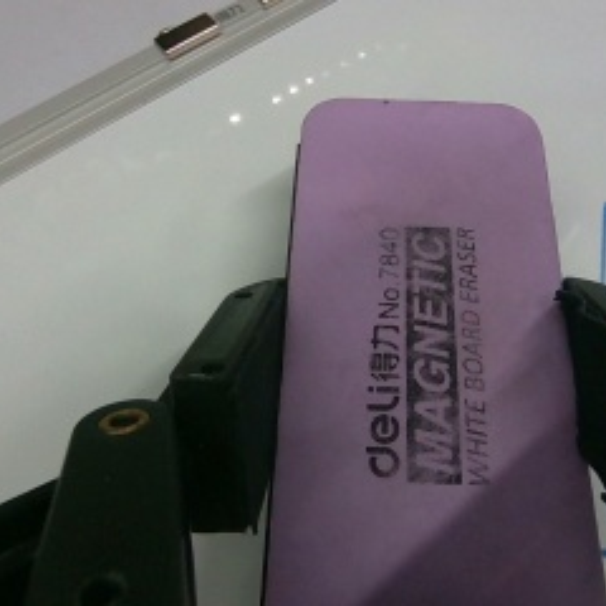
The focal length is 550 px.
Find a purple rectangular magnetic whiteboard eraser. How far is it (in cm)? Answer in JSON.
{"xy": [433, 506], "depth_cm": 7.7}
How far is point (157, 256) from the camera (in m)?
0.14
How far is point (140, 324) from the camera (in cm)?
12.8
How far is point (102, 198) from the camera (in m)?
0.14
